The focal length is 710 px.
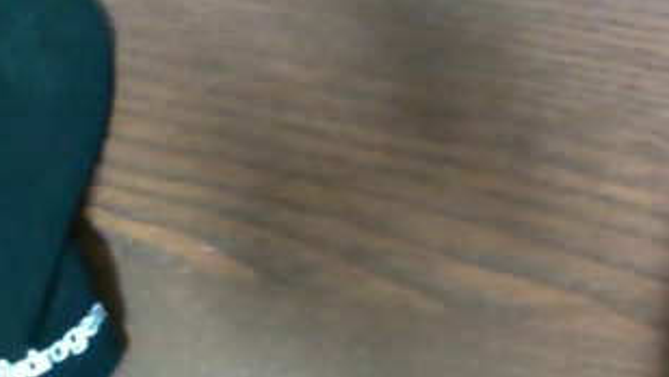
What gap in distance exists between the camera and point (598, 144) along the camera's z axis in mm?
301

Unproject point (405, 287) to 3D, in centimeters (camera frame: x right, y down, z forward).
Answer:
(2.7, 3.9, 28.1)

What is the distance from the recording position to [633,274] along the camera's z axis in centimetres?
28.5

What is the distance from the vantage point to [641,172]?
0.978 ft

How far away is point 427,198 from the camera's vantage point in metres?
0.292

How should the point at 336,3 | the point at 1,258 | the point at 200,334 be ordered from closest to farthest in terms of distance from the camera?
the point at 1,258, the point at 200,334, the point at 336,3

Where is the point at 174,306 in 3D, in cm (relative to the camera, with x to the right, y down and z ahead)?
(-6.5, 4.7, 27.5)

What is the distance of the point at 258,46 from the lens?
1.021ft

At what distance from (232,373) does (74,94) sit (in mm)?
134

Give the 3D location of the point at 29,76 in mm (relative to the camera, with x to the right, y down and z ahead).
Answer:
(-129, -47, 290)

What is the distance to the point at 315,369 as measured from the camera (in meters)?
0.269

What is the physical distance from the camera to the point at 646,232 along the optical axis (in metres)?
0.290

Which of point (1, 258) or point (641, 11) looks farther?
point (641, 11)

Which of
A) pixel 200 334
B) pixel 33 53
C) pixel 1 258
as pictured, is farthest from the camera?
pixel 33 53

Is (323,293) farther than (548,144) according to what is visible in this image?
No

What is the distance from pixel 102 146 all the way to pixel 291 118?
0.081 metres

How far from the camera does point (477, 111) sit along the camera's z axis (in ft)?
0.999

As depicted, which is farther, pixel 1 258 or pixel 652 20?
pixel 652 20

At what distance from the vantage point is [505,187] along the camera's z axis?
295 mm

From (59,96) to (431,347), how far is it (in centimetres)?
18.3

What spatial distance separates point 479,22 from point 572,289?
118mm

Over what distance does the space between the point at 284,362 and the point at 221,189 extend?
0.076m

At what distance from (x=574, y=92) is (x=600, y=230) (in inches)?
2.32
